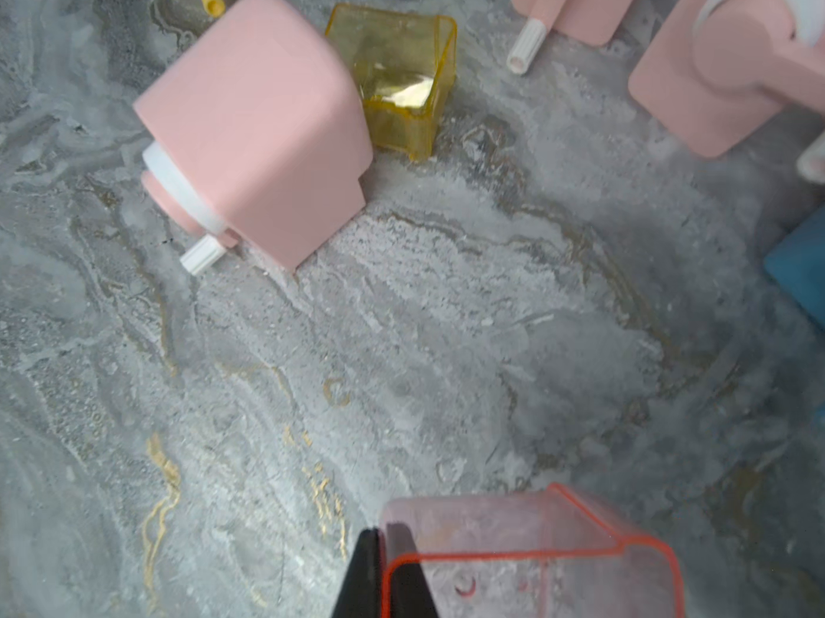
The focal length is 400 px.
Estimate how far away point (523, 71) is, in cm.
18.9
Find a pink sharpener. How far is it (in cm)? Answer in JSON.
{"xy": [257, 157], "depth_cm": 12.4}
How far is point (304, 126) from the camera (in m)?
0.125
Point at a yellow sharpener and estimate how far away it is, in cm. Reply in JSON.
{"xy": [395, 49], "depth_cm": 18.8}
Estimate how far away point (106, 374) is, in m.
0.198
